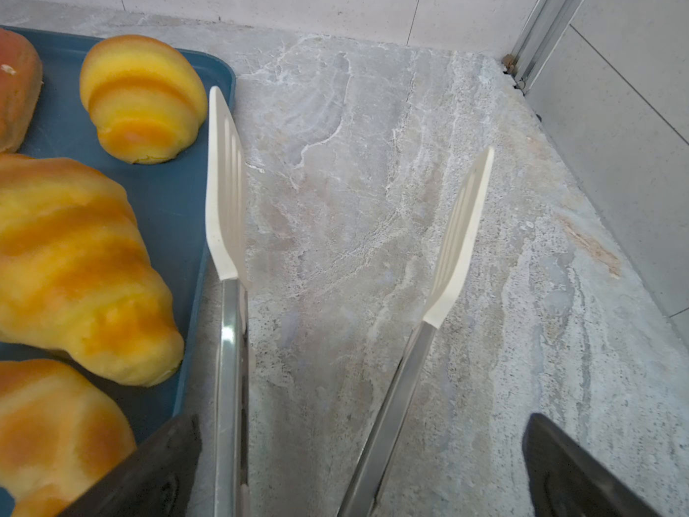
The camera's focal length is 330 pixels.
> How far is the dark teal tray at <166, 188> displaced sideways from the gripper fingers?
11.3 cm left
> Find the gripper displacement, left-right and up-down in the camera view, that aligns it with the croissant at <21, 256>.
12.3 cm left, then 2.8 cm up
> How far forward must the end effector still travel before its fingertips come level with the croissant at <21, 256>?
5.0 cm
> how far in front of the tool tip is the dark teal tray, along the approach
14.0 cm
